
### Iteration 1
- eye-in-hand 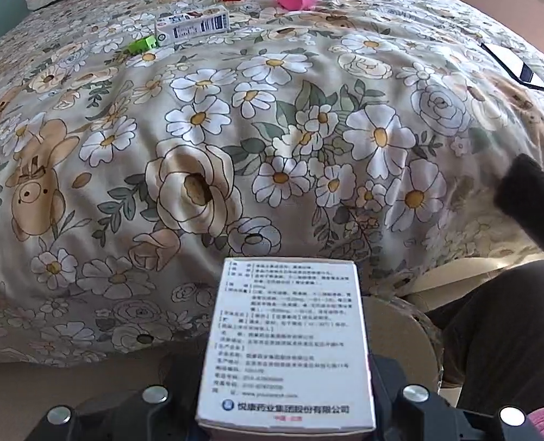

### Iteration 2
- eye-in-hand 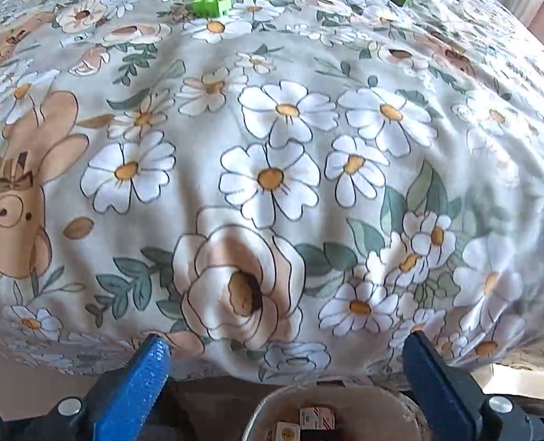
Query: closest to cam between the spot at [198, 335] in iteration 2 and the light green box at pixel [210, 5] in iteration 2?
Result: the spot at [198, 335] in iteration 2
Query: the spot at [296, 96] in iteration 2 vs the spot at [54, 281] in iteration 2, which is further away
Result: the spot at [296, 96] in iteration 2
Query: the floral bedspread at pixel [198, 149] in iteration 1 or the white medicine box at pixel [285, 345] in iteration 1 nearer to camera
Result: the white medicine box
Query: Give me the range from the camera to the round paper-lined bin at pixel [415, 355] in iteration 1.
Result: 42.5 cm
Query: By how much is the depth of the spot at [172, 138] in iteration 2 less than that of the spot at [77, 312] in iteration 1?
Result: 11.9 cm
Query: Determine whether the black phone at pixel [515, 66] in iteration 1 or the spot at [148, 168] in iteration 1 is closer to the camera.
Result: the spot at [148, 168] in iteration 1
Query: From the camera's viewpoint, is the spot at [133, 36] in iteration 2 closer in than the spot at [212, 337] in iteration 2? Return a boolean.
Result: false
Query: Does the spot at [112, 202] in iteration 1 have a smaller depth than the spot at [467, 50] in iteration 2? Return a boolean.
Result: true
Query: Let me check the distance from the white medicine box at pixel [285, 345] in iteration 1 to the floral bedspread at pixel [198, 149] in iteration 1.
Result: 23.7 cm
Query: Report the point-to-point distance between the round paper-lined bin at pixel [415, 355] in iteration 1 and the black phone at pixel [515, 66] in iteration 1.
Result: 55.5 cm
